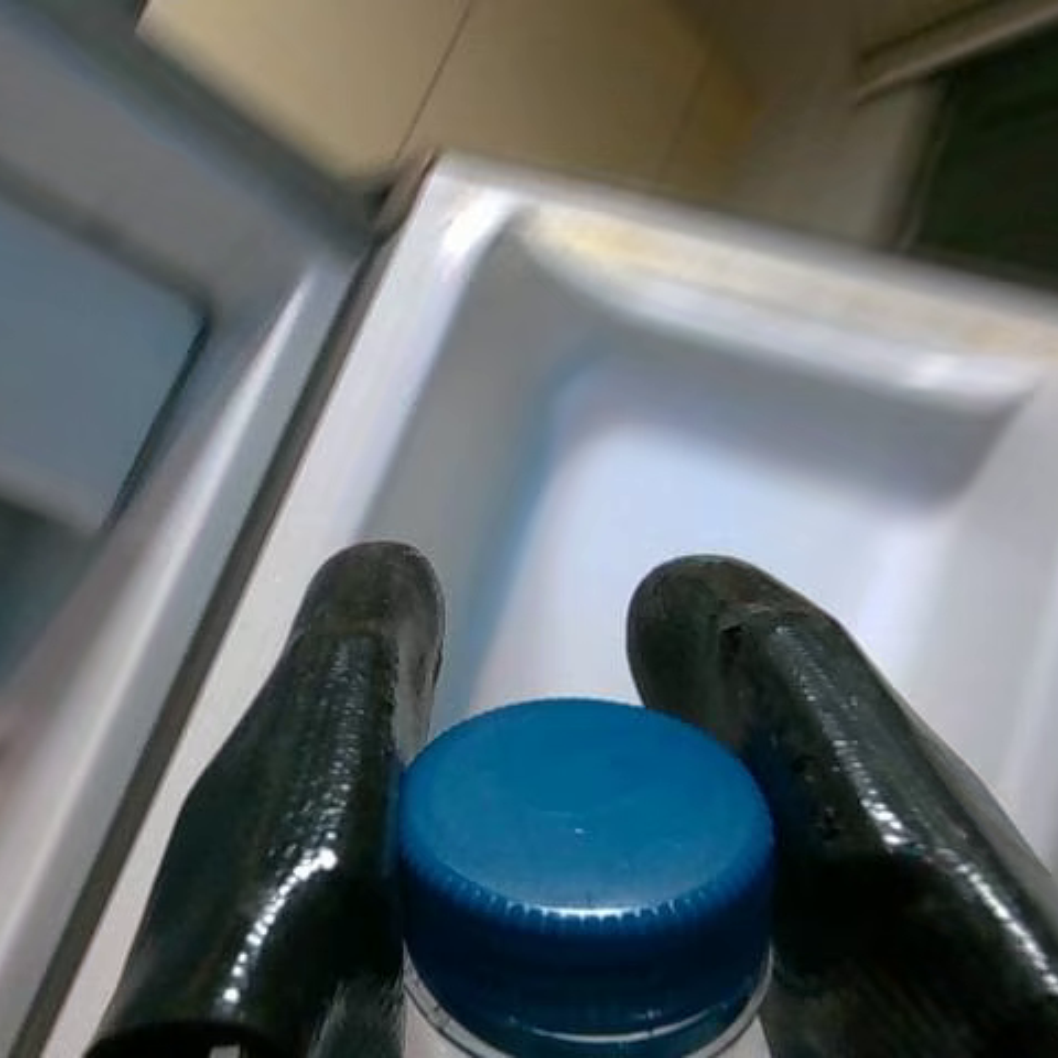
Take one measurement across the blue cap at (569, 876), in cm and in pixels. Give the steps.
True size ≈ 2.5 cm
Opposite edges: (402, 876), (770, 876)
Apparent size = 770 - 402 = 368 px
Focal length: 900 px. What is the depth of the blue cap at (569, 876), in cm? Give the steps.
Distance = focal length × true size / apparent size = 900 × 2.5 / 368 = 6.1 cm
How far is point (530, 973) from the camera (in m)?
0.059
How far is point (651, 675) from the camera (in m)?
0.094
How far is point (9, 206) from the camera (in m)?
0.346
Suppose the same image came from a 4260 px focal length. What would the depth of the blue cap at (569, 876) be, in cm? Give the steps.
Distance = focal length × true size / apparent size = 4260 × 2.5 / 368 = 28.9 cm
